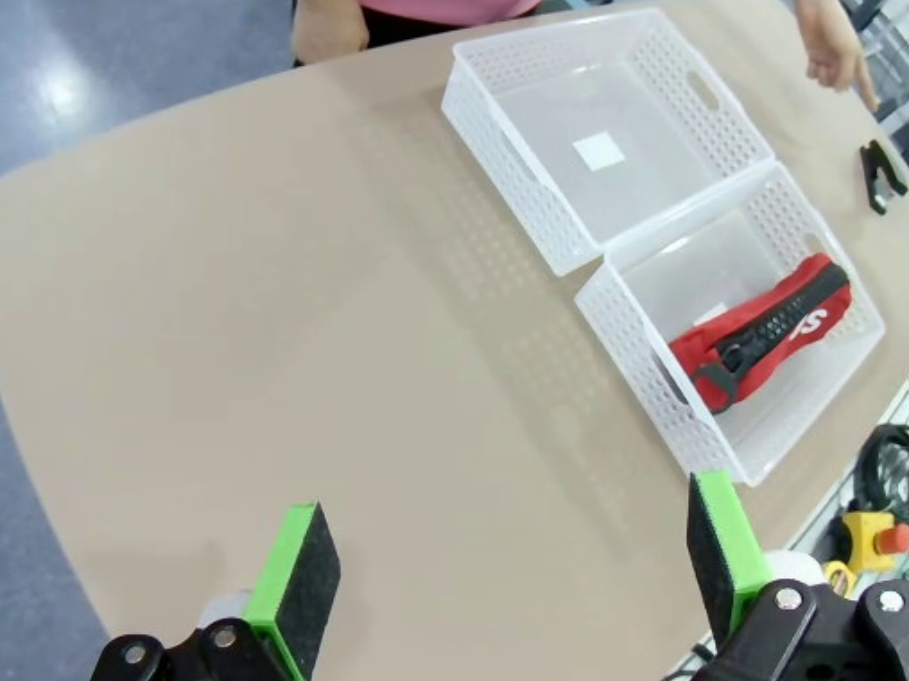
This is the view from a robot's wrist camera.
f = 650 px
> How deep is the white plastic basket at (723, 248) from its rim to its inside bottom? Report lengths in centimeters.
7.2 cm
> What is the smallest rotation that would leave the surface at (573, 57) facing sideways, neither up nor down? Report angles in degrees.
11 deg
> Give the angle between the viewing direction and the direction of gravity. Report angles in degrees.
28 deg
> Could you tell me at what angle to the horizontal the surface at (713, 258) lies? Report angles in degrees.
1 deg
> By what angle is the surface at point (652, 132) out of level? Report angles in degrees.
0 deg
